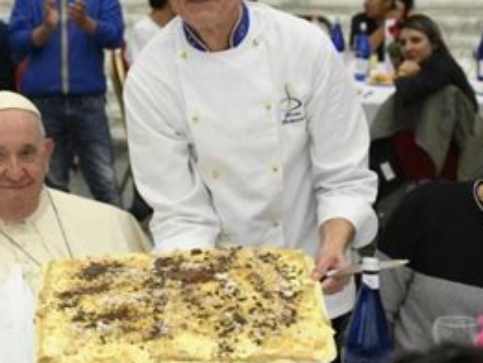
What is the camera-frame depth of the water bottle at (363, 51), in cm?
721.9
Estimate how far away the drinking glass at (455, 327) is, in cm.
228.3
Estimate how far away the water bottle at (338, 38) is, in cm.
762.9
